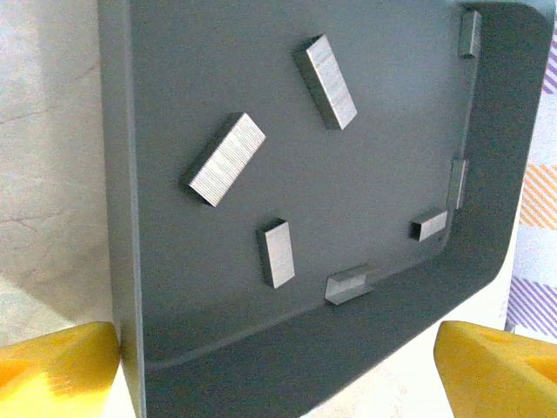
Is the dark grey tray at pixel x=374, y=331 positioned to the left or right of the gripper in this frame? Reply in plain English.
That's right.
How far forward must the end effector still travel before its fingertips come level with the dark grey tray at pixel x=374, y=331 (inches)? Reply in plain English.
It's 2.0 in.
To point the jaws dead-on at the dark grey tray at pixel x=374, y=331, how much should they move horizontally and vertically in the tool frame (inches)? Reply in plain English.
It's 1.8 in right and 1.9 in down.
